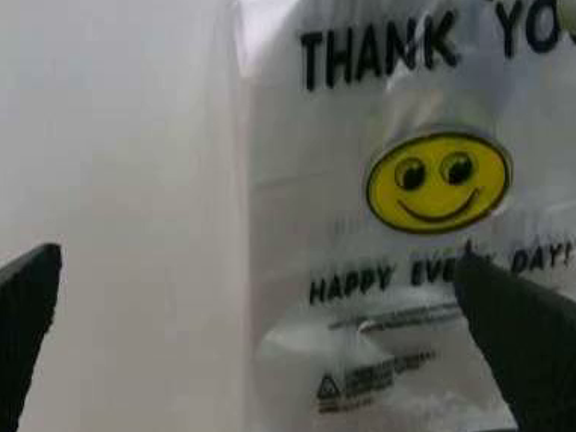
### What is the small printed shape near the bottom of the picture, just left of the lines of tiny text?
It is a small black triangle symbol.

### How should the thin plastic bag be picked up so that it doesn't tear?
Pinch it gently and lift it slowly without pulling hard on one spot.

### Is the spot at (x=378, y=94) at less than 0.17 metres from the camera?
No

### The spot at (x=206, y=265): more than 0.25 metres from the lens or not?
Yes

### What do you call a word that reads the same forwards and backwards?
It is called a palindrome.

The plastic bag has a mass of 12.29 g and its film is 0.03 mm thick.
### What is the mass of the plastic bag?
12.29 g

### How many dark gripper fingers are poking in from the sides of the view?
There are two dark gripper fingers.

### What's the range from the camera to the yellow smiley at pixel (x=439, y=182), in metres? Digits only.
0.412

